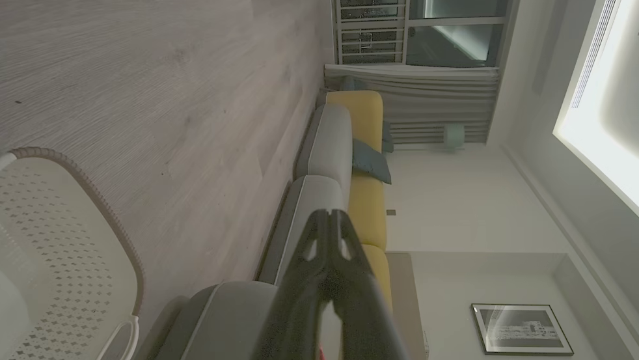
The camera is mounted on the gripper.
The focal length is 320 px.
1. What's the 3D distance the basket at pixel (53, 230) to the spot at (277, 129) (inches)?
around 58.6 inches
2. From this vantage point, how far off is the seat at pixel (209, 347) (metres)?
around 0.692 metres
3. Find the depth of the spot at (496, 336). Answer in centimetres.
around 258.7 centimetres
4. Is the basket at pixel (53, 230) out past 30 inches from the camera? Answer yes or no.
no
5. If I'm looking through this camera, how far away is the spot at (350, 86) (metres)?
around 3.819 metres
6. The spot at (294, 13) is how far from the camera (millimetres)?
around 2354 millimetres
